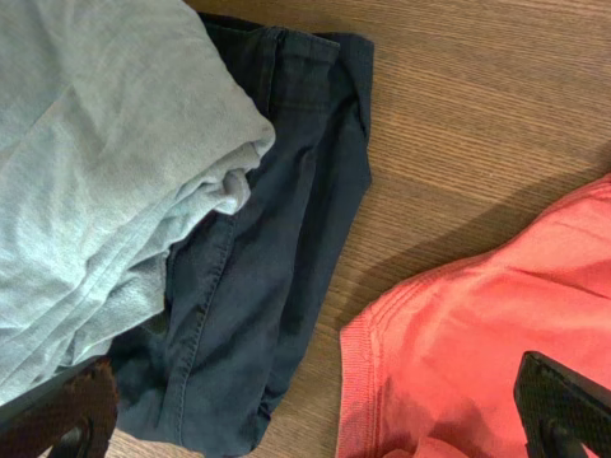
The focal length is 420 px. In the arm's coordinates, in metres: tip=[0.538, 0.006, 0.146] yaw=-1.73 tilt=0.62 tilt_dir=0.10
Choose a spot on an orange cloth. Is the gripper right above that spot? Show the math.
Orange cloth: pixel (596, 293)
Spot straight below the gripper: (361, 325)
Offset right in the image ≈ 0.121 m
Offset up in the image ≈ 0.019 m
Image right, in the arm's axes = (cos(yaw), sin(yaw)) = (cos(-1.73), sin(-1.73)) = (-0.159, -0.987)
Image up, in the arm's axes = (-sin(yaw), cos(yaw)) = (0.987, -0.159)
Move = offset right × image right + offset up × image up = 0.121 × (-0.159, -0.987) + 0.019 × (0.987, -0.159) = (0.000, -0.122) m
New position = tip + move = (0.538, 0.006) + (0.000, -0.122) = (0.538, -0.116) m
Length of the move = √(0.000² + (-0.122)²) = 0.122 m
Lined up (within 0.02 m)? 0.122 ≥ 0.02, so no
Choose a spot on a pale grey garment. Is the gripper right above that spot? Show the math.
Pale grey garment: pixel (93, 134)
Spot straight below the gripper: (361, 325)
Offset right in the image ≈ -0.111 m
Offset up in the image ≈ 0.085 m
Image right, in the arm's axes = (cos(yaw), sin(yaw)) = (cos(-1.73), sin(-1.73)) = (-0.159, -0.987)
Image up, in the arm's axes = (-sin(yaw), cos(yaw)) = (0.987, -0.159)
Move = offset right × image right + offset up × image up = -0.111 × (-0.159, -0.987) + 0.085 × (0.987, -0.159) = (0.102, 0.096) m
New position = tip + move = (0.538, 0.006) + (0.102, 0.096) = (0.640, 0.102) m
Length of the move = √(0.102² + 0.096²) = 0.140 m
Lined up (within 0.02 m)? 0.140 ≥ 0.02, so no
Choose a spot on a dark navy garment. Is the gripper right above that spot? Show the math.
Dark navy garment: pixel (206, 361)
Spot straight below the gripper: (361, 325)
Offset right in the image ≈ -0.075 m
Offset up in the image ≈ -0.017 m
Image right, in the arm's axes = (cos(yaw), sin(yaw)) = (cos(-1.73), sin(-1.73)) = (-0.159, -0.987)
Image up, in the arm's axes = (-sin(yaw), cos(yaw)) = (0.987, -0.159)
Move = offset right × image right + offset up × image up = -0.075 × (-0.159, -0.987) + (-0.017) × (0.987, -0.159) = (-0.005, 0.077) m
New position = tip + move = (0.538, 0.006) + (-0.005, 0.077) = (0.533, 0.083) m
Length of the move = √((-0.005)² + 0.077²) = 0.077 m
Lined up (within 0.02 m)? 0.077 ≥ 0.02, so no
